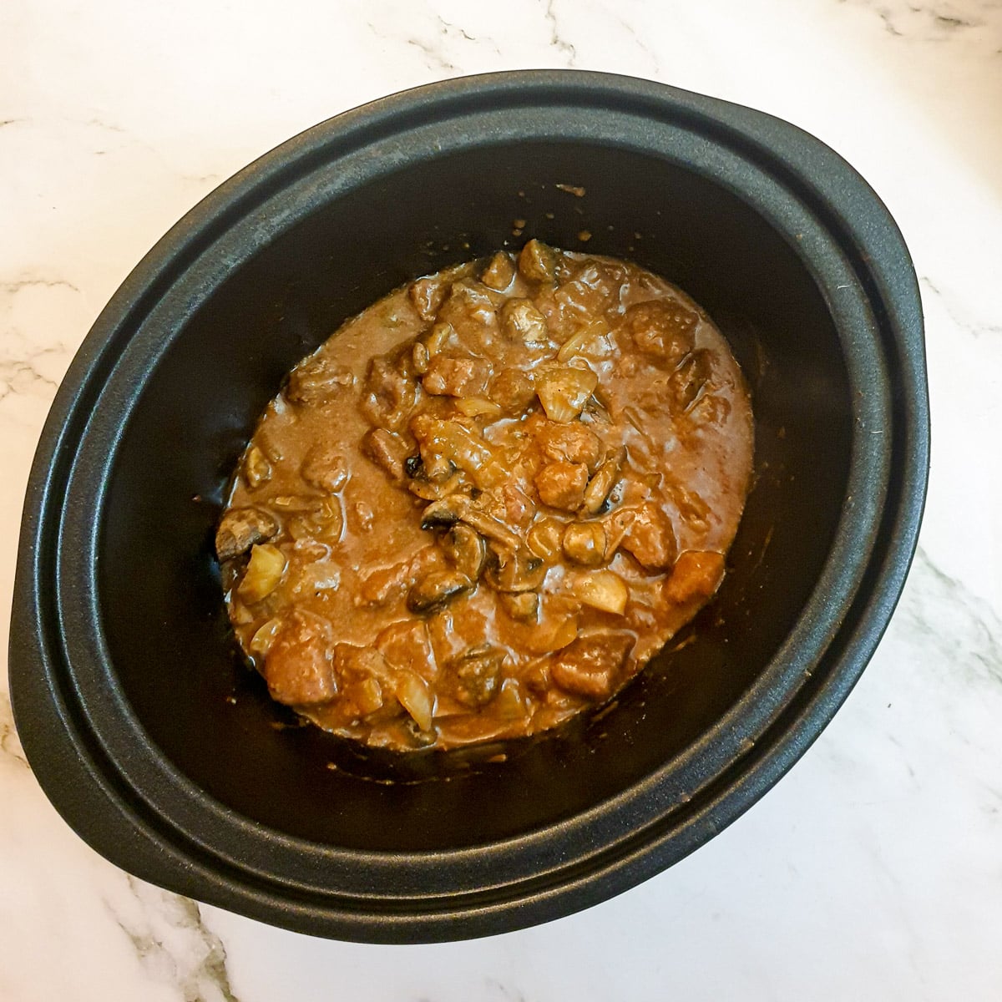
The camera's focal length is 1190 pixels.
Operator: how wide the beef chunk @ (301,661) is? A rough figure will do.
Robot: That'd be about 4 cm.
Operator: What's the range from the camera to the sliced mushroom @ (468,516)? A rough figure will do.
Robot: The depth is 46 cm.
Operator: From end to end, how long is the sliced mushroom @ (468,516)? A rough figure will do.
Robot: 4 cm.
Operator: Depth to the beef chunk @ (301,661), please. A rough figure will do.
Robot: I'd estimate 45 cm.
